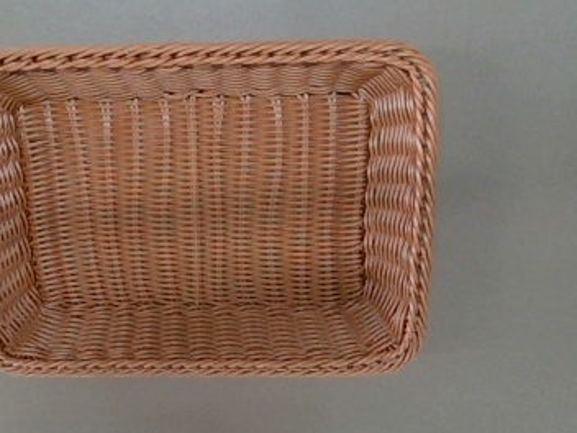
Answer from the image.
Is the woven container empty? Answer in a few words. Yes, it's empty.
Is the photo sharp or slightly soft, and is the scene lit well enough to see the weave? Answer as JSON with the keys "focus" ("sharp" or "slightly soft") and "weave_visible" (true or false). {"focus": "slightly soft", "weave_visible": true}
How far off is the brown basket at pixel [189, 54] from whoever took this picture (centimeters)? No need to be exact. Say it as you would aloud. forty-three centimetres
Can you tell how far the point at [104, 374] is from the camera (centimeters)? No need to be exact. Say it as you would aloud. forty-eight centimetres
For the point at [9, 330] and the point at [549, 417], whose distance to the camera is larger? the point at [549, 417]
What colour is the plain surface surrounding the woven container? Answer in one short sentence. The surface is grey.
